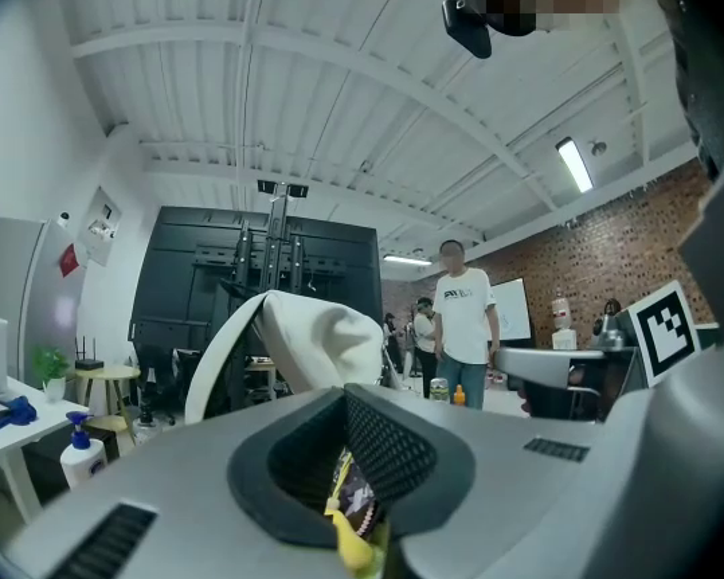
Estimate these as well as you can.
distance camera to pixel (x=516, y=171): 206.0 centimeters
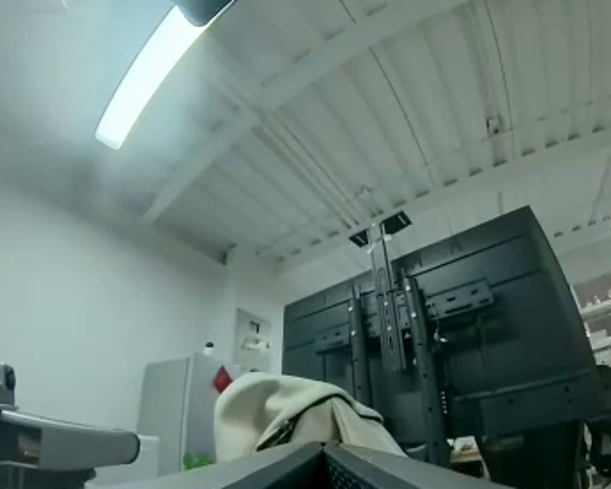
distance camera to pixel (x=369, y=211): 279.4 centimeters
